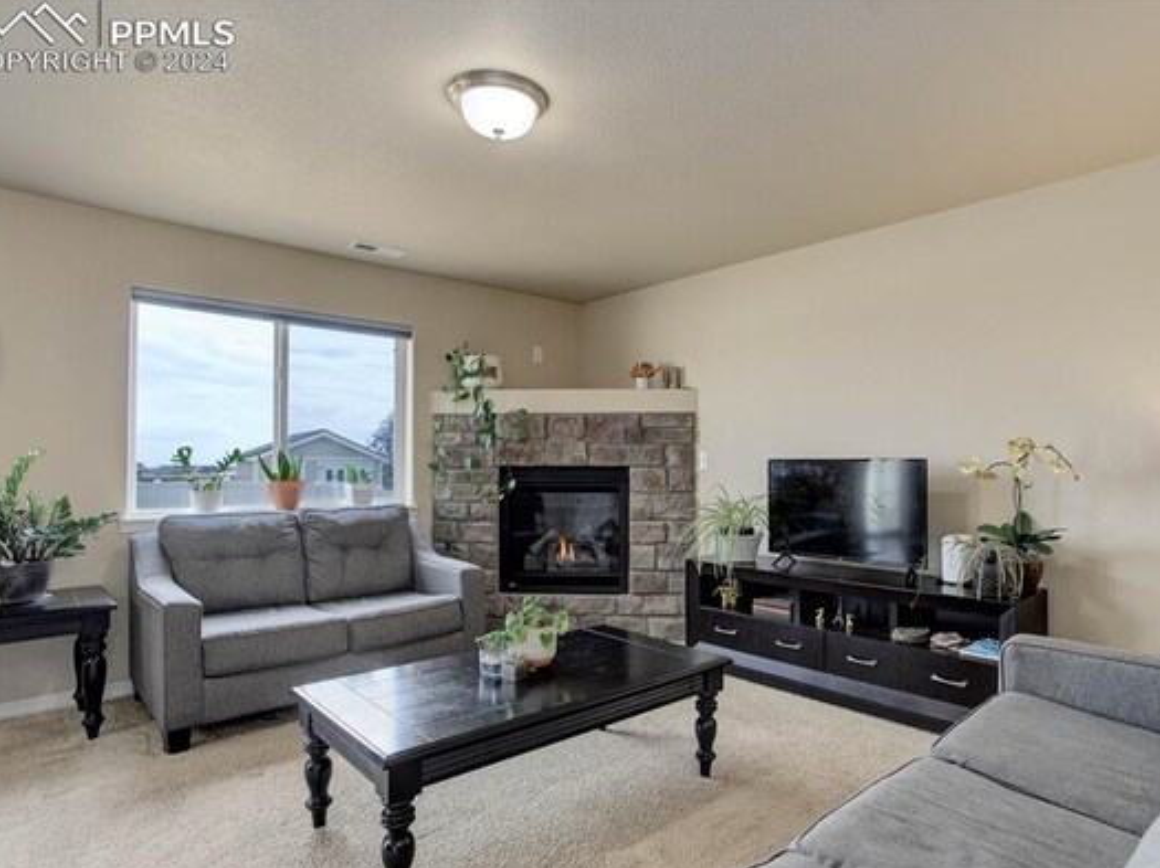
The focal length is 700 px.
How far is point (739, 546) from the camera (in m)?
3.959
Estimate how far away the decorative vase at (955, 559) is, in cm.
320.9
